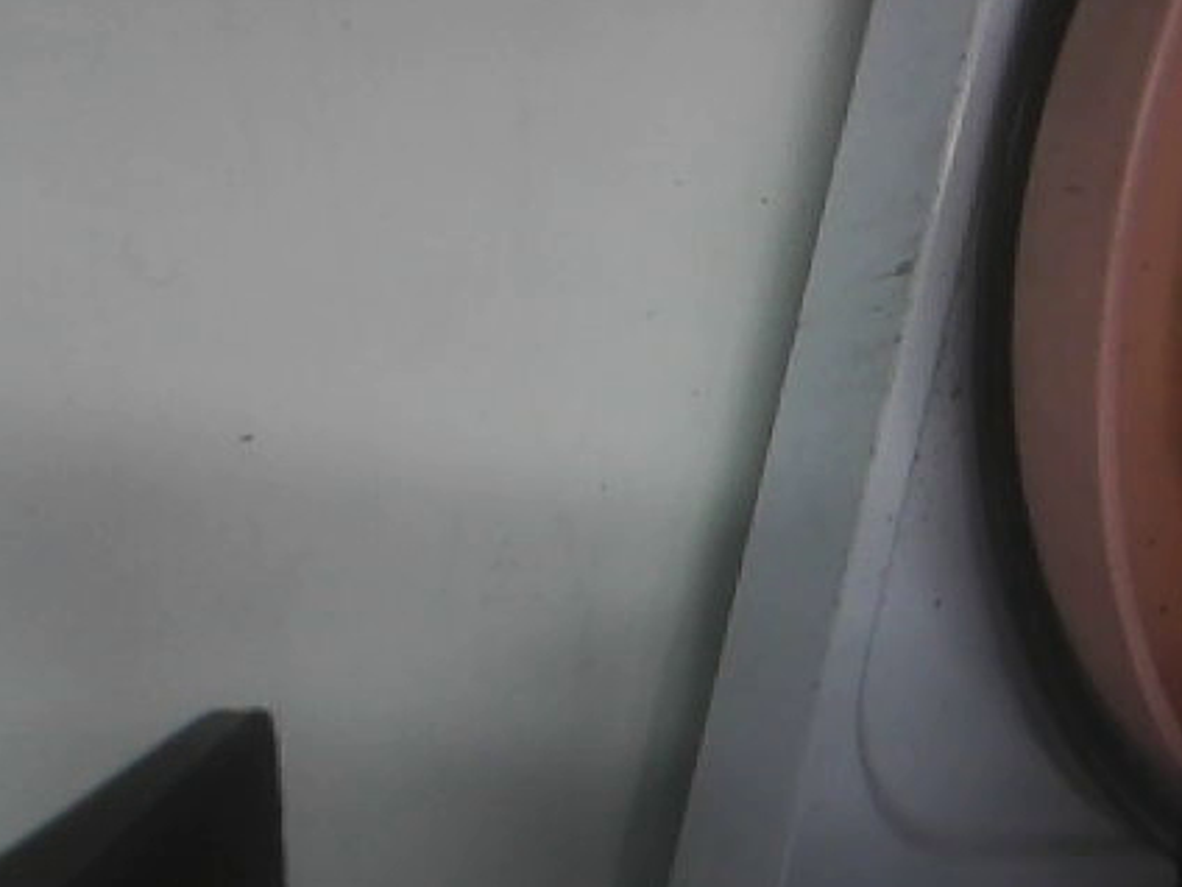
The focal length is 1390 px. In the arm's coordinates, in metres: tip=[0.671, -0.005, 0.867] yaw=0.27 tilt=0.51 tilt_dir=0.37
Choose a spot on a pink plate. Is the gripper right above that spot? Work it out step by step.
Pink plate: at (1116, 269)
Going straight down, the gripper lands at: (353, 436)
Gap right in the image ≈ 0.083 m
Gap up in the image ≈ 0.032 m
Image right, in the arm's axes = (cos(yaw), sin(yaw)) = (cos(0.27), sin(0.27)) = (0.964, 0.267)
Image up, in the arm's axes = (-sin(yaw), cos(yaw)) = (-0.267, 0.964)
Move = gap right × image right + gap up × image up = 0.083 × (0.964, 0.267) + 0.032 × (-0.267, 0.964) = (0.071, 0.053) m
Goal = tip + move = (0.671, -0.005) + (0.071, 0.053) = (0.742, 0.048) m
Length of the move = √(0.071² + 0.053²) = 0.089 m
Lined up (within 0.02 m)? 0.089 ≥ 0.02, so no
